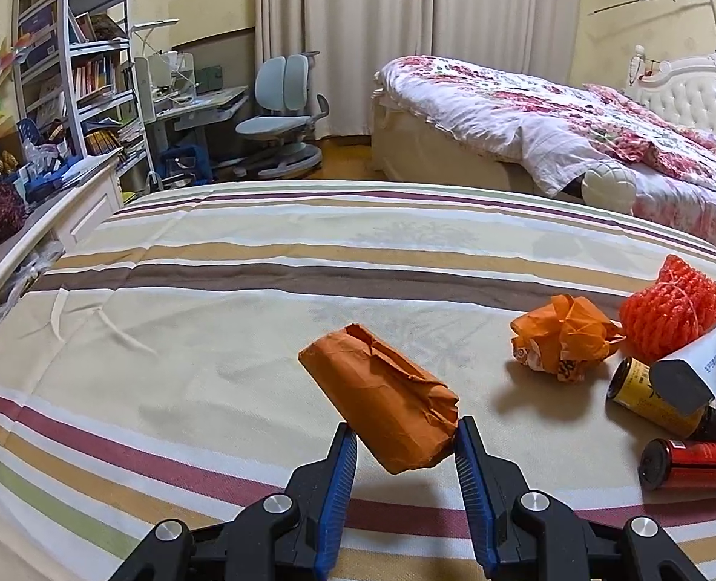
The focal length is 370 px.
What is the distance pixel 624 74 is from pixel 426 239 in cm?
323.9

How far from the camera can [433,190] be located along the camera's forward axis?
35.5 centimetres

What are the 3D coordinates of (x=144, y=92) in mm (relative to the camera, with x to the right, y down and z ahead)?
(-1092, -1023, 1451)

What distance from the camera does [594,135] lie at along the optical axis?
55.7cm

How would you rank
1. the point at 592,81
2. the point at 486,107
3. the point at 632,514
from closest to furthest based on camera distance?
the point at 632,514, the point at 486,107, the point at 592,81

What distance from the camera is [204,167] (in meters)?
1.71

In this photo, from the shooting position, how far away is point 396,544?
108 millimetres

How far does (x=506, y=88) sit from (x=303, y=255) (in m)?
1.30

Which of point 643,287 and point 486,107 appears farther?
point 486,107

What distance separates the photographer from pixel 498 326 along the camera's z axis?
0.20 meters

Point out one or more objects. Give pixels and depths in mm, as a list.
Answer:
- crumpled orange paper packet (382, 395): 102 mm
- striped bedcover (218, 310): 221 mm
- dark-capped yellow bottle (651, 398): 126 mm

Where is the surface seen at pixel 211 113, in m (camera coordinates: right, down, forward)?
(-0.785, -0.942, 1.694)

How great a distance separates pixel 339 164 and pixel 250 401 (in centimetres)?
236.4

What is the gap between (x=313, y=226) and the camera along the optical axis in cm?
30.1

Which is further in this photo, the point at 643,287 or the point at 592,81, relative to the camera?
the point at 592,81

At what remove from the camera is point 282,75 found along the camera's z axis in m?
2.04

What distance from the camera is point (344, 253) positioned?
26.5 cm

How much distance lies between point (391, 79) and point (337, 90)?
3.484ft
